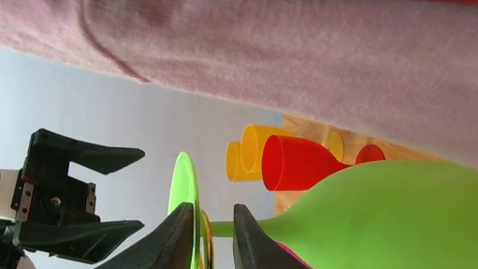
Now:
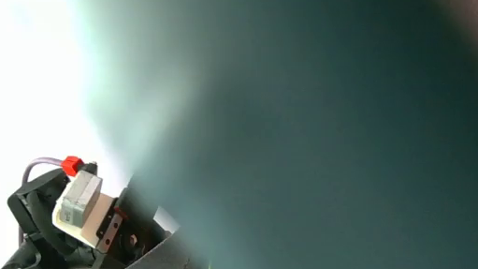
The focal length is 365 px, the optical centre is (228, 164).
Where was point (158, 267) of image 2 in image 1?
on the gripper
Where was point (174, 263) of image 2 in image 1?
on the gripper
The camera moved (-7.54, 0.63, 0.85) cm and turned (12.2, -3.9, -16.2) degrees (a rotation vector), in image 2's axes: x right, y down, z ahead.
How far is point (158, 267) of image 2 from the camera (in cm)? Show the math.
Same point in image 1: it moves with the camera, so can't triangulate
Estimated depth ≈ 8.3 cm
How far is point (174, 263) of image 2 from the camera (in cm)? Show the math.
Same point in image 1: it moves with the camera, so can't triangulate
Estimated depth ≈ 8.5 cm
